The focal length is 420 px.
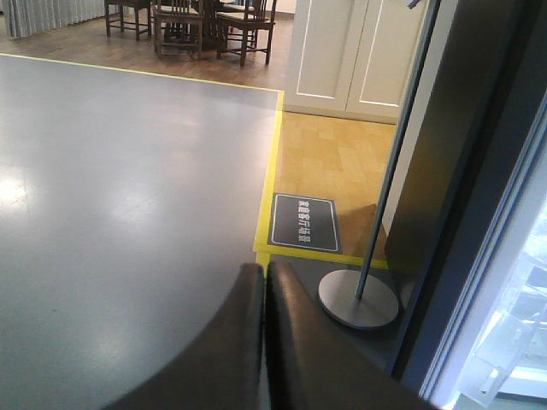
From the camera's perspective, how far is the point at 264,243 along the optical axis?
171.8 cm

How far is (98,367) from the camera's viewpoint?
1142 millimetres

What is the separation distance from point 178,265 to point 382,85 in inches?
89.94

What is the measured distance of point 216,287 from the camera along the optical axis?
1459 mm

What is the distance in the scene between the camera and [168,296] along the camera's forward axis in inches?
55.10

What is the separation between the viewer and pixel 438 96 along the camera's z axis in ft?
4.372

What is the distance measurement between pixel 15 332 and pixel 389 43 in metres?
2.820

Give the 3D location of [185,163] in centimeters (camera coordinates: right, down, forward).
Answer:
(-42.6, -12.5, 231.0)

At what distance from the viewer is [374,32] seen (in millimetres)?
3015

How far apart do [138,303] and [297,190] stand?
103.7cm

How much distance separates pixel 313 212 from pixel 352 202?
0.246 m

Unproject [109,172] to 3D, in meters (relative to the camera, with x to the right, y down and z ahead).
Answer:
(-0.775, -0.068, 2.135)

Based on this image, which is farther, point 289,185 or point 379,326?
point 289,185

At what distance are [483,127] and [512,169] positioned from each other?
6.2 cm

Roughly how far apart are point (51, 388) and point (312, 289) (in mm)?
835

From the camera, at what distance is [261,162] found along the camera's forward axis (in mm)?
2415

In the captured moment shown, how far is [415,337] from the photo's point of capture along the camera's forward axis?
67.5cm

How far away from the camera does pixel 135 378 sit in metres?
1.121

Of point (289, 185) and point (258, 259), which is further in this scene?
point (289, 185)

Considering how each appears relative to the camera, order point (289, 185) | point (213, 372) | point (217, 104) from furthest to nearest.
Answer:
1. point (217, 104)
2. point (289, 185)
3. point (213, 372)

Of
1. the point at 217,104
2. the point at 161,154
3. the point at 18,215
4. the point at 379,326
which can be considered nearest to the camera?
the point at 379,326

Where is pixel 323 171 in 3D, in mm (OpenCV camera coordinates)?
(338, -86, 2394)

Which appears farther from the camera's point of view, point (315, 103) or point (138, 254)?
point (315, 103)
